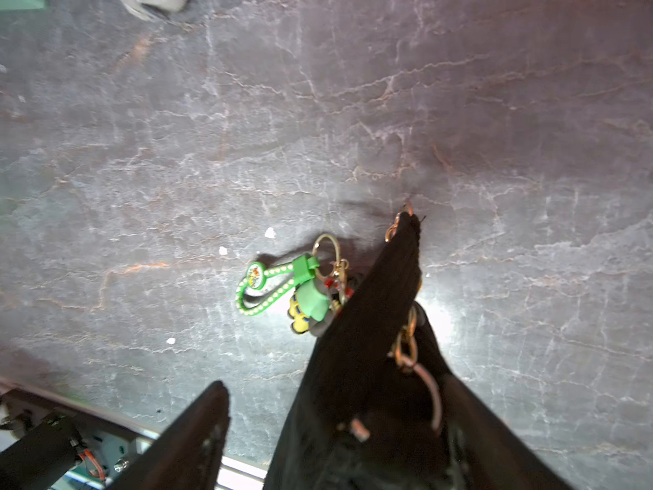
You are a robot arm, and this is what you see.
Checking pixel 596,442 against pixel 69,278, the farther from the camera turns out to be pixel 69,278.
The direct distance between pixel 466,342 and pixel 619,399 works out to 10.5 cm.
From where the picture was taken, pixel 33,140 is about 26.5 cm away.
Measured from the camera, pixel 86,428 sits behind pixel 619,399 by 14.7 cm.
A string stretched from pixel 596,442 to pixel 33,140 would measure 53.2 cm.
Straight-line distance, pixel 86,428 to pixel 69,278: 17.5 cm.
